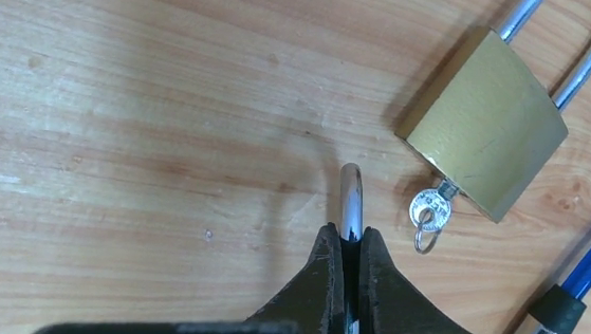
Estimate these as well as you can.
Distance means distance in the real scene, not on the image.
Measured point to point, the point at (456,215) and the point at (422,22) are 9 cm apart.
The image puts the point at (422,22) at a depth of 16 cm.
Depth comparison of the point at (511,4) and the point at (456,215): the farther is the point at (456,215).
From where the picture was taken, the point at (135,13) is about 13 cm away.
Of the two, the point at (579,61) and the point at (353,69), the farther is the point at (579,61).
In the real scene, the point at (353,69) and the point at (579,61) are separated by 11 cm, point to point.
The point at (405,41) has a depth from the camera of 16 cm.
